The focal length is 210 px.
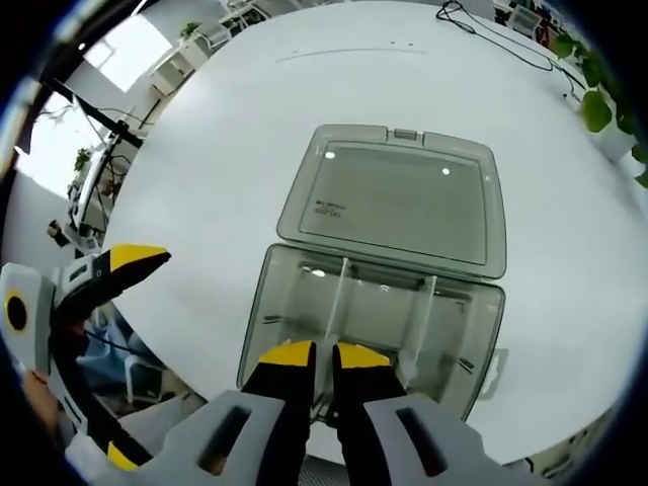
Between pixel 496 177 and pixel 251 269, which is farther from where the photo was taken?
pixel 251 269

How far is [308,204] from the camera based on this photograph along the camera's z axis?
0.532ft

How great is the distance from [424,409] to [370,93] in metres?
0.295

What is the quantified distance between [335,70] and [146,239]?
0.410 m

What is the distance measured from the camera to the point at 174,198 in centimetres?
26.4

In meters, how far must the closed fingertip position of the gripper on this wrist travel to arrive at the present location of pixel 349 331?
0.034

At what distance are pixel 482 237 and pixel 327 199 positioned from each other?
0.393 feet

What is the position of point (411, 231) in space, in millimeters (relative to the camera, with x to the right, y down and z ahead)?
(60, -11, 139)

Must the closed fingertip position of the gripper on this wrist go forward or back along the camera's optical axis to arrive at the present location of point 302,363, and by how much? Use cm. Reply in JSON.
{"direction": "back", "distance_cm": 4.1}

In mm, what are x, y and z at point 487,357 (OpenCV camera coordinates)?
(99, 67, 89)

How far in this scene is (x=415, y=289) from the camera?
0.151m

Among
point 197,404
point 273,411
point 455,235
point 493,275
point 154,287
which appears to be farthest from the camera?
point 154,287

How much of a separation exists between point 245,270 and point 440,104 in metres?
0.288

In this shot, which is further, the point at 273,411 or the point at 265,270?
the point at 265,270

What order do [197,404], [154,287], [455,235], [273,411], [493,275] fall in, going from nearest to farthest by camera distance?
[273,411] < [493,275] < [455,235] < [197,404] < [154,287]

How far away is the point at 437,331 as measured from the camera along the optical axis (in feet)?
0.454

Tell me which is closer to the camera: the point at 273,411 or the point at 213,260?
the point at 273,411

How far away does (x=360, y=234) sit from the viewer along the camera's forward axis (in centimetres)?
14.6

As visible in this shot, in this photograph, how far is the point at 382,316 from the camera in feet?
0.503

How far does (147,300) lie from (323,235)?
29.7 centimetres

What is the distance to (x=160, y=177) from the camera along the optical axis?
30.0 cm

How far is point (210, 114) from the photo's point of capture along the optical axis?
30.5 cm

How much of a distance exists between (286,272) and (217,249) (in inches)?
4.13

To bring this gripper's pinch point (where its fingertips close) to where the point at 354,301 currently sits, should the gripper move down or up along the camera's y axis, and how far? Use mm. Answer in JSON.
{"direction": "up", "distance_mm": 20}

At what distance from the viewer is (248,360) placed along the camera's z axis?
0.424 feet

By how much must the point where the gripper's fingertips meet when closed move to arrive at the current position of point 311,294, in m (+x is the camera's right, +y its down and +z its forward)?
(-0.015, -0.023, 0.046)

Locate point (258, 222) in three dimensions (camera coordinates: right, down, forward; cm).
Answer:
(-6.6, -2.5, 20.5)
